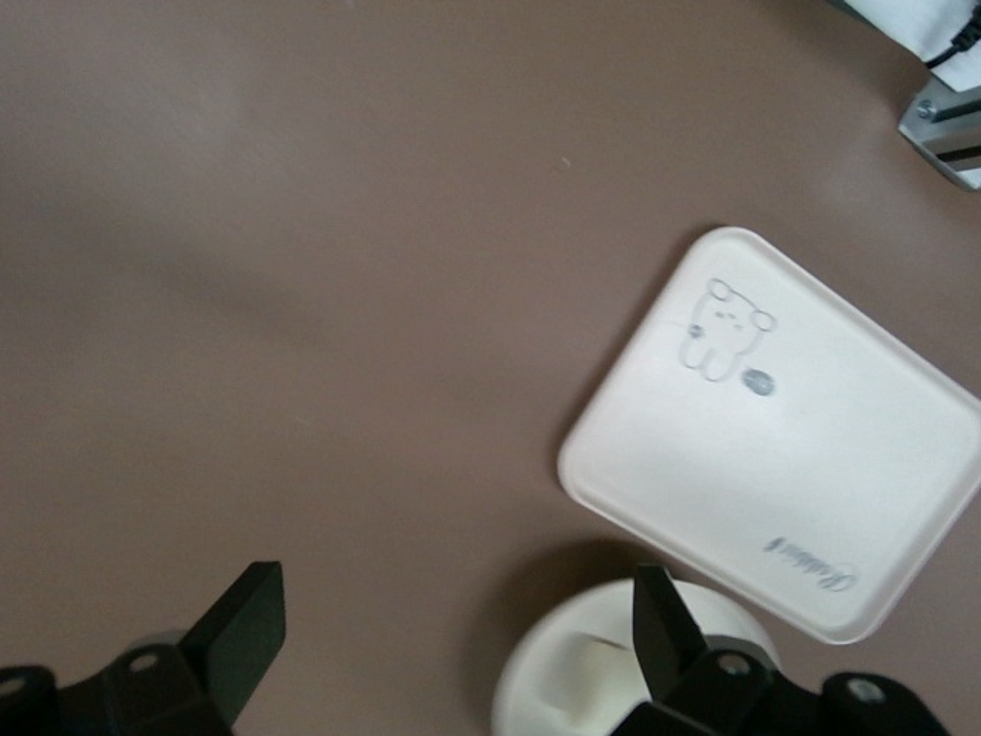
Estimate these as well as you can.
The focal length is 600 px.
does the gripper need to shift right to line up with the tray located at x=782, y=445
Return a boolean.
true
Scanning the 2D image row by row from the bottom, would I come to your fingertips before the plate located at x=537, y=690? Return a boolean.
false
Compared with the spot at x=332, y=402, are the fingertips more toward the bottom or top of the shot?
bottom
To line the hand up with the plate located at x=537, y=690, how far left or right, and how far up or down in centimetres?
right 4.2, then down 20.1
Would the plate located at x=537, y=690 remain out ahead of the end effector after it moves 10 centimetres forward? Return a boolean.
true
